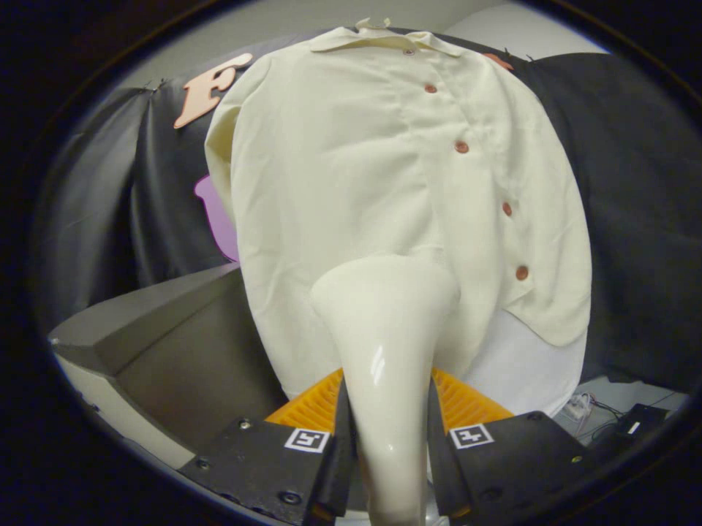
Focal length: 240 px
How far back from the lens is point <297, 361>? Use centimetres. Its depth is about 18.1 cm.
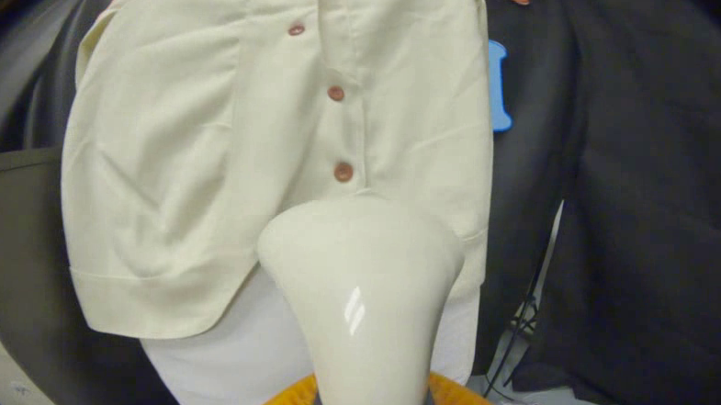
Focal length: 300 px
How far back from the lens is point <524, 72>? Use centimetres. Its depth is about 65.1 cm.
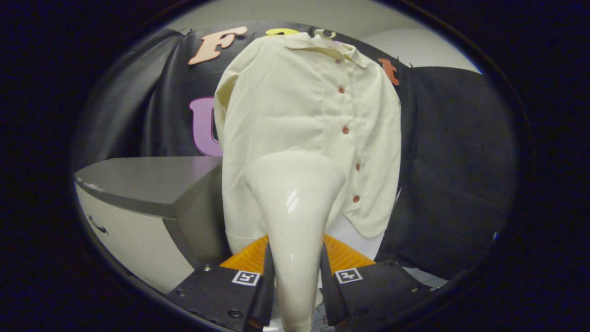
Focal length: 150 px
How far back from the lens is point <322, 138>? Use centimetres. Its depth is about 25.6 cm.
